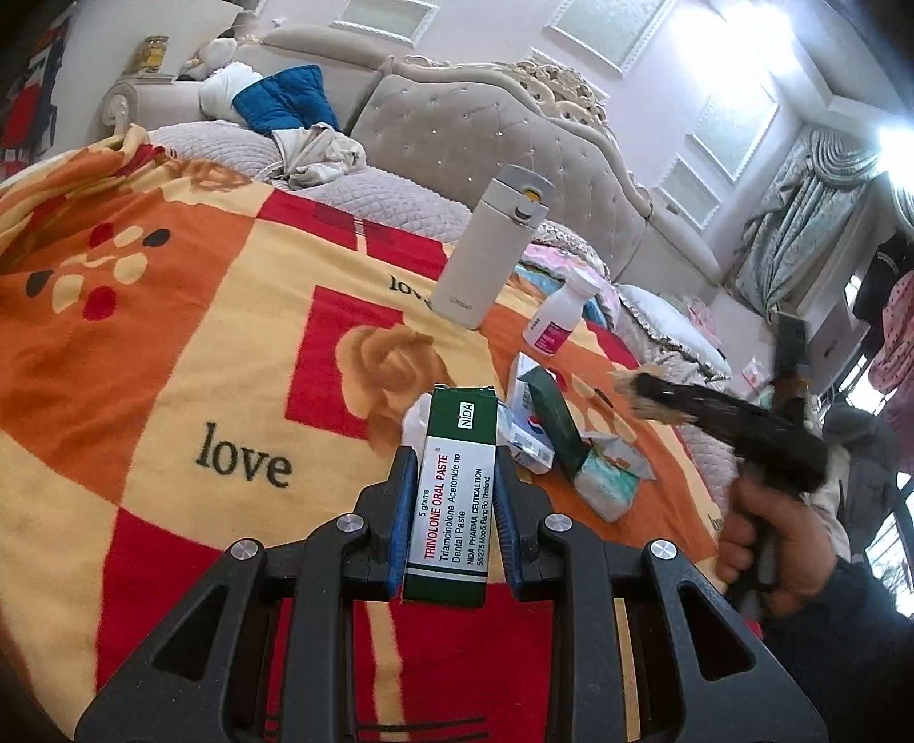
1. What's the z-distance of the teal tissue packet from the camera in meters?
0.253 metres, roughly.
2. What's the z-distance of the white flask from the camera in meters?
0.320 metres, roughly.
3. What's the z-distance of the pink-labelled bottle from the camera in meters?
0.391 metres, roughly.
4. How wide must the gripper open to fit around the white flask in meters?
Something like 0.061 metres.
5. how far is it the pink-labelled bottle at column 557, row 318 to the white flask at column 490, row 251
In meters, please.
Just about 0.121 metres.
